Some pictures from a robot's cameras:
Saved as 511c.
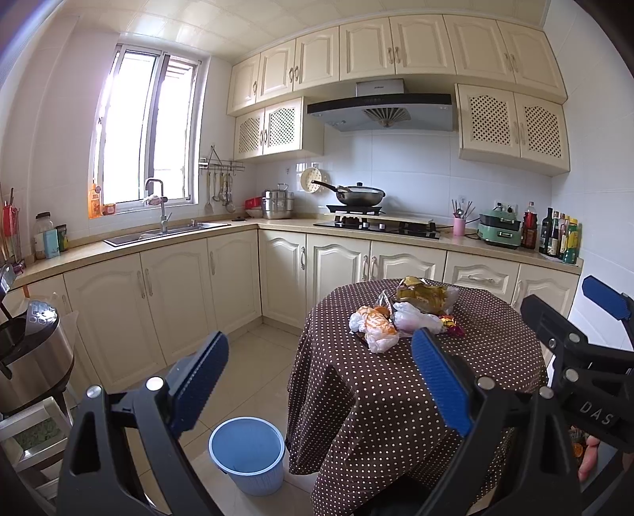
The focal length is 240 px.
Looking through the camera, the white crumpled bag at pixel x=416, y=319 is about 0.433 m away.
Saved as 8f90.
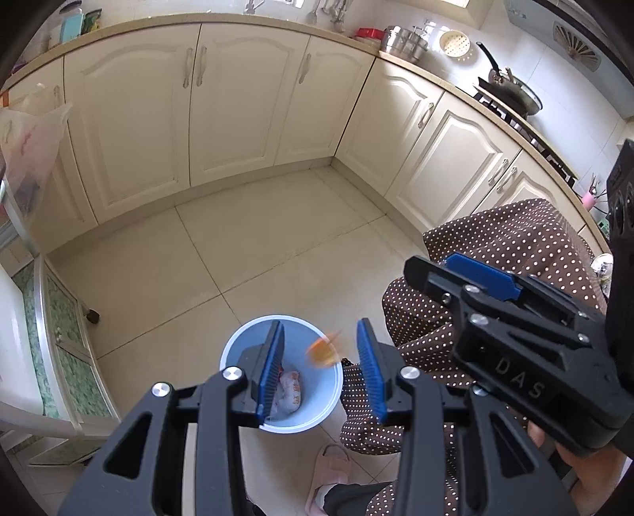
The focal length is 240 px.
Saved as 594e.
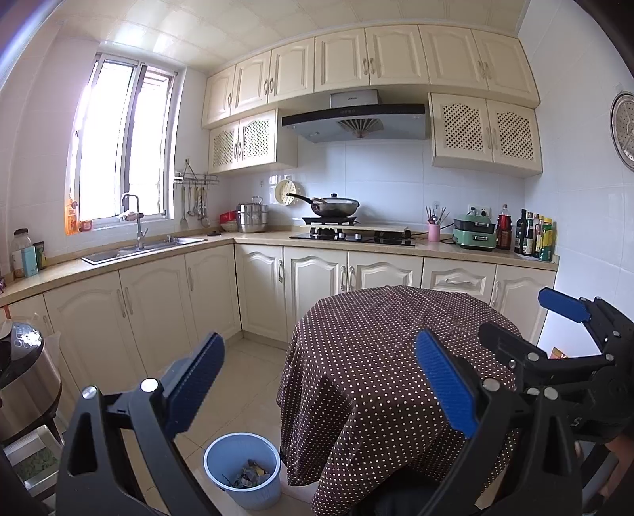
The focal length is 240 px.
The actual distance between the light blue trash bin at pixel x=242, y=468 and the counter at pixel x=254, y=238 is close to 1.319 m.
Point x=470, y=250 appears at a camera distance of 1.128 m.
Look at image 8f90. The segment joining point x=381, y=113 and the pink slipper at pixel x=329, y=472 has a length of 1.461 m.
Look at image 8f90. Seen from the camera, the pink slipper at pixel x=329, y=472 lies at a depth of 0.487 m.
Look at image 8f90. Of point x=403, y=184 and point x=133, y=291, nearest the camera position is point x=133, y=291.
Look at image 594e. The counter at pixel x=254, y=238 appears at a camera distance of 1.555 m.
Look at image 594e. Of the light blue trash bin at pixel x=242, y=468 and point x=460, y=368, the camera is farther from the light blue trash bin at pixel x=242, y=468.
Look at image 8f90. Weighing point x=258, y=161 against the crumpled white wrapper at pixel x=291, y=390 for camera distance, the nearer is the crumpled white wrapper at pixel x=291, y=390.
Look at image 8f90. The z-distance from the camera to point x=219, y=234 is 0.898 m.
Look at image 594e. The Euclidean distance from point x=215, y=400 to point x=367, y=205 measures 1.644 m.
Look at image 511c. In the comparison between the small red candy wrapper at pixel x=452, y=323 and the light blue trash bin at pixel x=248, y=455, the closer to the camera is the small red candy wrapper.
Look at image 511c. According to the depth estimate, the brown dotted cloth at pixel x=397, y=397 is 0.301 m from the camera.
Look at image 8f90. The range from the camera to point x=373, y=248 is 1.122 m.
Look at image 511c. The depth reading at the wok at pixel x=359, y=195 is 1.477 m.
